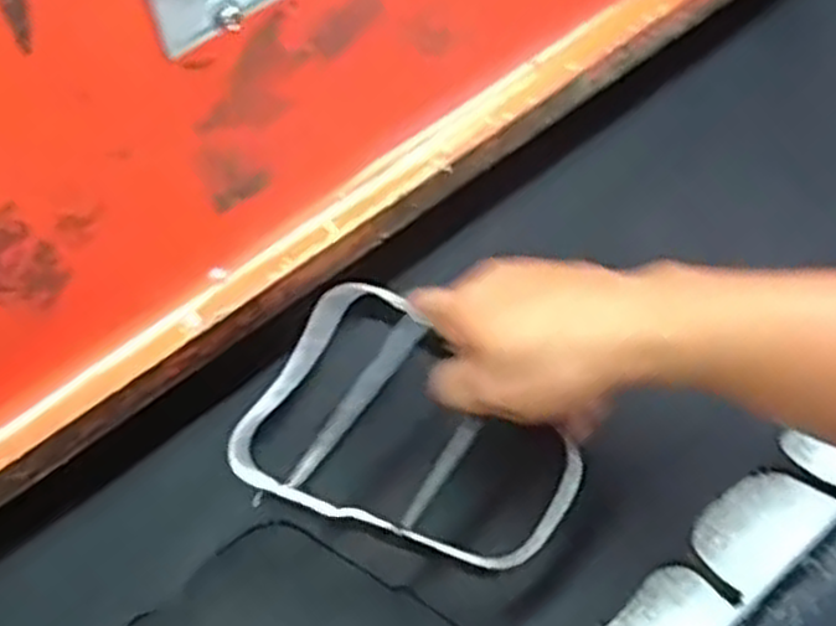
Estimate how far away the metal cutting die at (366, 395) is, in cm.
43.0
